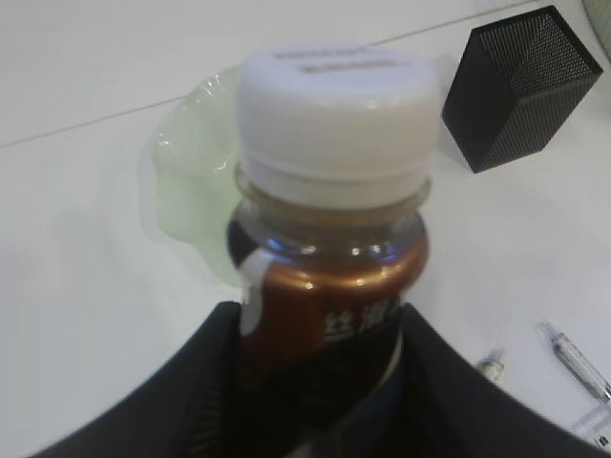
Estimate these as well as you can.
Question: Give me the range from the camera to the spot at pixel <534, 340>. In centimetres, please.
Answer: 37.2 cm

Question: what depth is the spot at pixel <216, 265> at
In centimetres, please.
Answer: 35.4 cm

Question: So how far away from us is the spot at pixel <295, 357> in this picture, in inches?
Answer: 3.2 in

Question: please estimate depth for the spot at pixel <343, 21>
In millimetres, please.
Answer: 518 mm

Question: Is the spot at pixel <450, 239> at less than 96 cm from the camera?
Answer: yes

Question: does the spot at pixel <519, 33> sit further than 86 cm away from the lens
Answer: no

